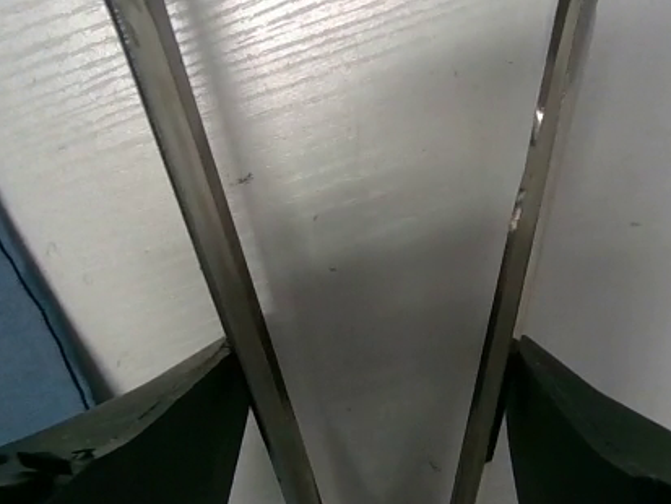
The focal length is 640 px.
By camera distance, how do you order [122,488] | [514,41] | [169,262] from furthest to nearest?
[169,262] > [514,41] > [122,488]

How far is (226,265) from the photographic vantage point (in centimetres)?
14.4

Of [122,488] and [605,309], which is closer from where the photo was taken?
[122,488]

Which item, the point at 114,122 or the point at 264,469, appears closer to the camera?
the point at 114,122

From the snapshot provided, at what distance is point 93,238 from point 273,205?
41mm

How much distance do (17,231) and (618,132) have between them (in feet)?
0.433

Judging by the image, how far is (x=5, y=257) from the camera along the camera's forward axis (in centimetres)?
14.9

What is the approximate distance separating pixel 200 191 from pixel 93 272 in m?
0.033

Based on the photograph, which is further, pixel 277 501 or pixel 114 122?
pixel 277 501

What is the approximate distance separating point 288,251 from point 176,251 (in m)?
0.025

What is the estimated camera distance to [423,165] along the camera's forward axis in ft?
0.444

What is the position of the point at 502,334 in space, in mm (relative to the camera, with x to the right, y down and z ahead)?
(39, 19, 144)

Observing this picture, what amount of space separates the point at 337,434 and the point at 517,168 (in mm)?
77

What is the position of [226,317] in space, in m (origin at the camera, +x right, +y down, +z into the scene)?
(-0.024, 0.015, 0.147)

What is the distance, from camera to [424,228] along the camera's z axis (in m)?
0.139

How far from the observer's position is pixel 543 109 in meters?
0.129

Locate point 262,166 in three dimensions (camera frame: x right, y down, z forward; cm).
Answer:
(-1.5, -1.8, 13.9)

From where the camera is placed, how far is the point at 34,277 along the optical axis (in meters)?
0.150

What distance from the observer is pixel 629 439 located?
8.2 cm

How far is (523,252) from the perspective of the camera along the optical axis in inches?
5.44

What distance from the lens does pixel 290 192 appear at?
14.0 cm

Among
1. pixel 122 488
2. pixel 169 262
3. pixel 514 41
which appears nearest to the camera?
pixel 122 488
